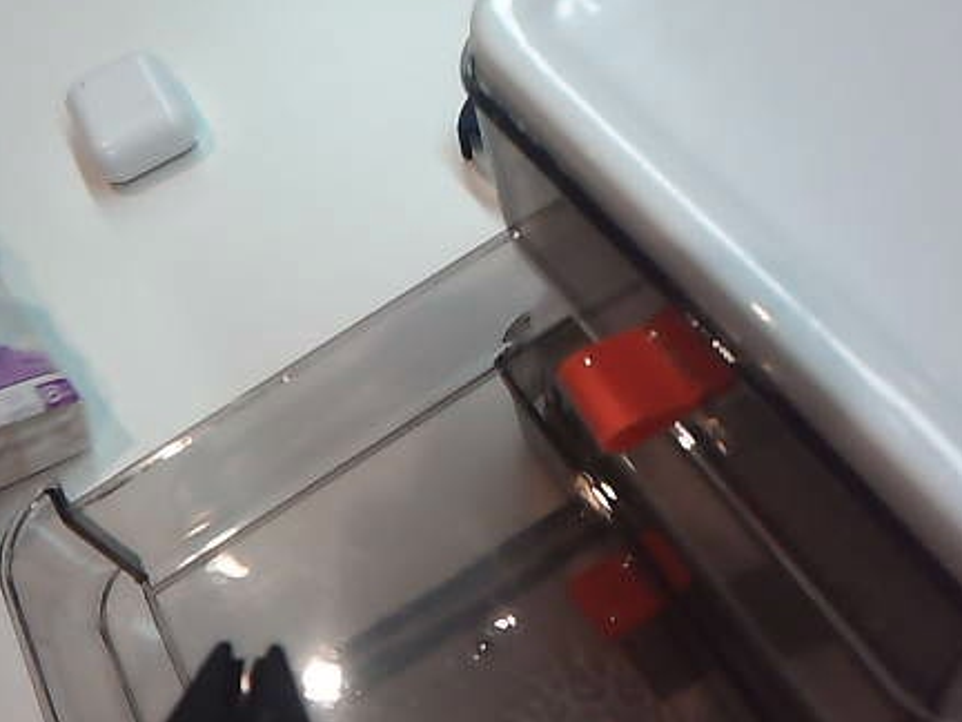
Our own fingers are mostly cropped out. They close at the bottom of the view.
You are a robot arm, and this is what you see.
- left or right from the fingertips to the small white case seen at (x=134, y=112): left
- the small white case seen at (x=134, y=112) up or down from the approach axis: down
